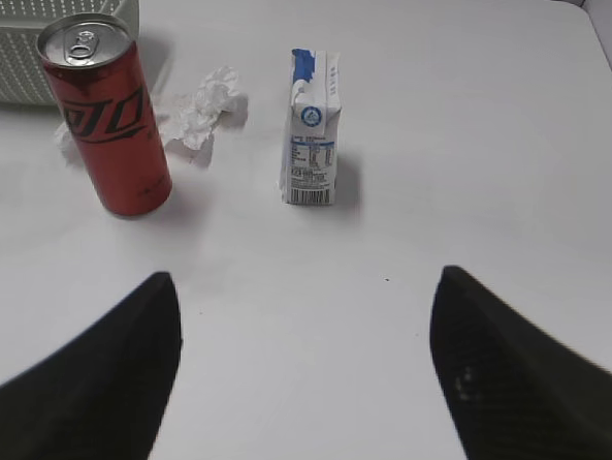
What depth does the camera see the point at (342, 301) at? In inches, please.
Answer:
Its depth is about 14.1 in.
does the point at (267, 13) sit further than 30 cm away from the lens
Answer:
yes
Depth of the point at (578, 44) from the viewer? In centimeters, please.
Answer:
I'd say 55.7 cm.
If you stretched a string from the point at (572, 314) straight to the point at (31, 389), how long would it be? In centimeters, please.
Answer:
Around 36.3 cm.
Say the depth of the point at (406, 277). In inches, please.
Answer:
It's roughly 14.6 in from the lens.
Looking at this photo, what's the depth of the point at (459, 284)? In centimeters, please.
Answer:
About 10.8 cm from the camera.
